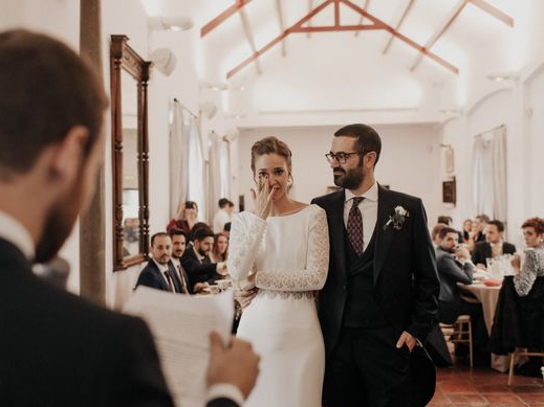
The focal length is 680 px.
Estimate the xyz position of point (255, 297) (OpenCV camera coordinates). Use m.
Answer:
(-0.07, 0.41, 2.98)

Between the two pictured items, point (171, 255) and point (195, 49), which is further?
point (195, 49)

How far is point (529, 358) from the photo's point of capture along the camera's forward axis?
20.7ft

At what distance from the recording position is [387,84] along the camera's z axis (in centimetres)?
1842

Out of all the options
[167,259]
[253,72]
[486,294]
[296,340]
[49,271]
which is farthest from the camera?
[253,72]

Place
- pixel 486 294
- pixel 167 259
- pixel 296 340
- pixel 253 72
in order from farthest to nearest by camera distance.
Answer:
1. pixel 253 72
2. pixel 486 294
3. pixel 167 259
4. pixel 296 340

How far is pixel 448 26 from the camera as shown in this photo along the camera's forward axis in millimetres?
13650

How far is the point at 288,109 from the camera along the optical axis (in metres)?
18.6

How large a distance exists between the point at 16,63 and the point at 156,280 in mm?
4358

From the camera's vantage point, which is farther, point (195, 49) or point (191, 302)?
point (195, 49)

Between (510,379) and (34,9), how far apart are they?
186 inches

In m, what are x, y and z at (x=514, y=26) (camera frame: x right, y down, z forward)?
(4.05, -2.96, 11.60)

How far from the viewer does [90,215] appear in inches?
149

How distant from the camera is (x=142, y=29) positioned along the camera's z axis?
6.94m

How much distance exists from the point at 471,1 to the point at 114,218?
8.37 m

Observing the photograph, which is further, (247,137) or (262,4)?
(247,137)

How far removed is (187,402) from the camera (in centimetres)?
100

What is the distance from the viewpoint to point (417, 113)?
60.2 feet

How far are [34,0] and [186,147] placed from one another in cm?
561

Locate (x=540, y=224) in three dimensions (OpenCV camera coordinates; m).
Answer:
(2.28, 0.18, 5.86)

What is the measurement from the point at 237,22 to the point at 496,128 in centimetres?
525

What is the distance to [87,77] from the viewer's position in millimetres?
845

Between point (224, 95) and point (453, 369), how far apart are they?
1083 cm
